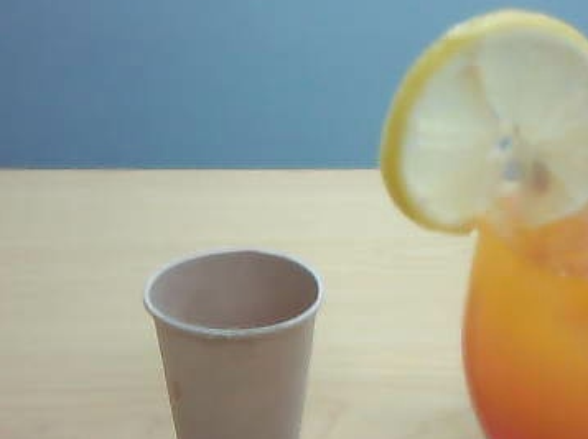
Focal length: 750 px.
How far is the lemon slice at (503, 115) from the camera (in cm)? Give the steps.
True size ≈ 4.3 cm
Opposite edges: (503, 10), (503, 196)
Apparent size = 196 − 10 = 186 px
Depth = focal length × true size ÷ apparent size = 750 × 4.3 ÷ 186 = 17.3 cm
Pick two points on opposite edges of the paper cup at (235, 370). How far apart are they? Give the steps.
True size ≈ 5.8 cm
Opposite edges: (168, 386), (308, 353)
Apparent size = √((308 − 168)² + (386 − 353)²) = 144 px
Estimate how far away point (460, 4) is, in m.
1.653
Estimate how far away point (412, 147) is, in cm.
17.1
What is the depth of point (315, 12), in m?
1.603
